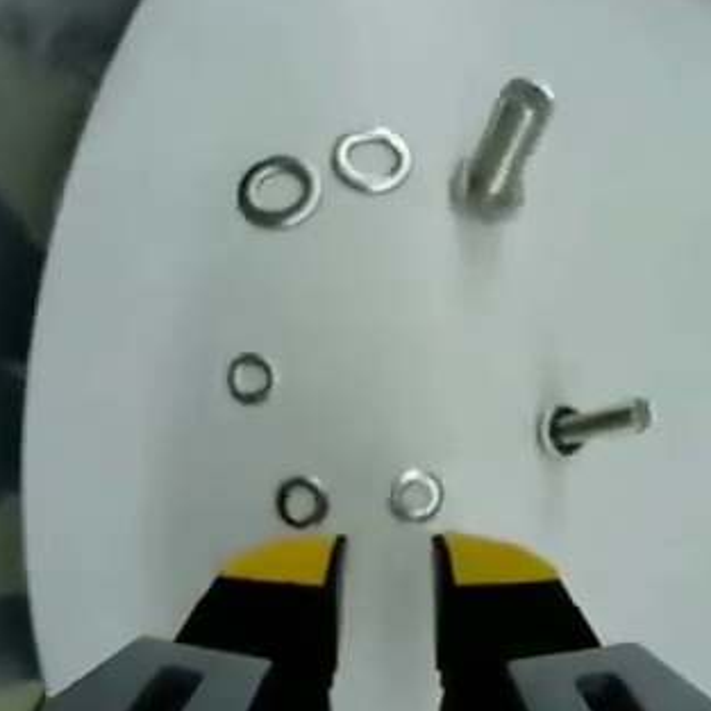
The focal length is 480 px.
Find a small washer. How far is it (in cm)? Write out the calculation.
Position in the image: (346, 169)
Edges: (332, 160), (412, 160)
Apparent size = 412 − 332 = 80 px
Actual size ≈ 3.5 cm
Depth = focal length × actual size ÷ apparent size = 480 × 3.5 ÷ 80 = 21.0 cm
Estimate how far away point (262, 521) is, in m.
0.161
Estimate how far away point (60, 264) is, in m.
0.185
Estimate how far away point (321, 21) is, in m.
0.233
